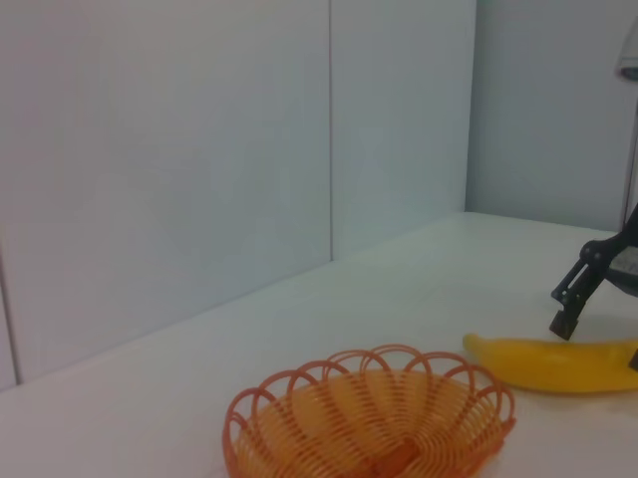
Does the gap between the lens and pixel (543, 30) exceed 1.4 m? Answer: No
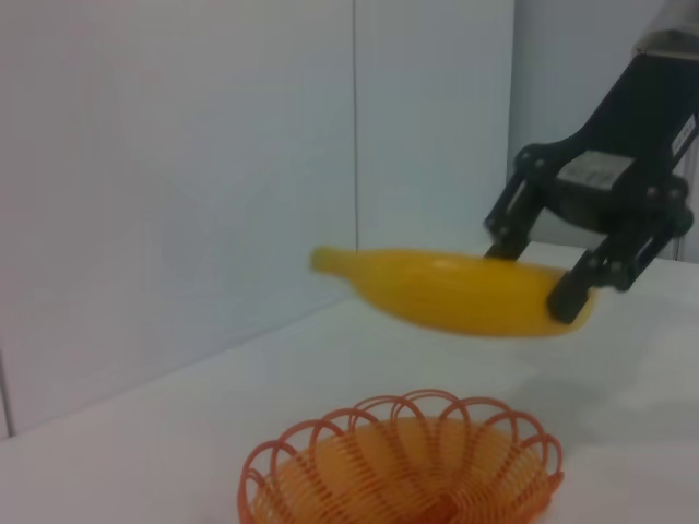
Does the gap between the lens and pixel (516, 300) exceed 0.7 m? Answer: No
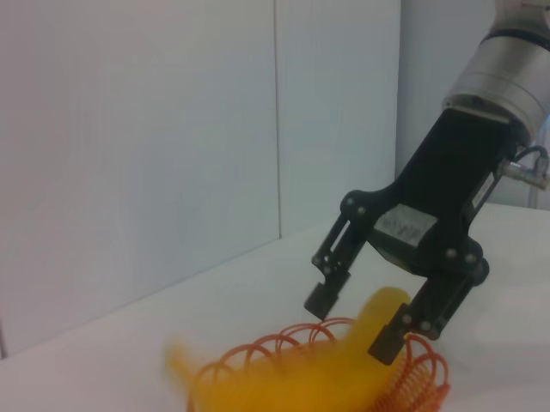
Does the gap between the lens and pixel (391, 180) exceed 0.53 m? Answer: Yes
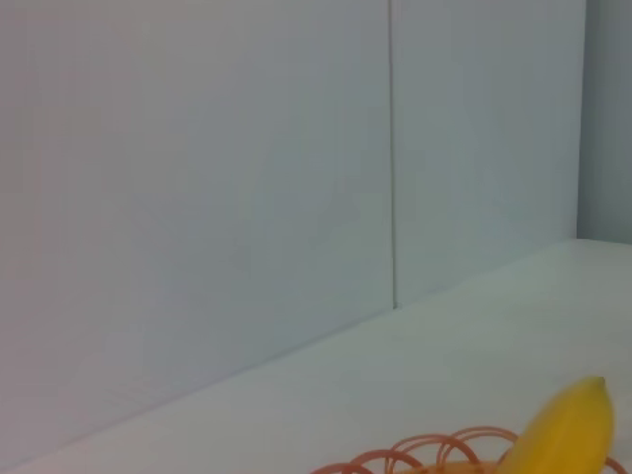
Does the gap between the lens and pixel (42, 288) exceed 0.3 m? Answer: Yes
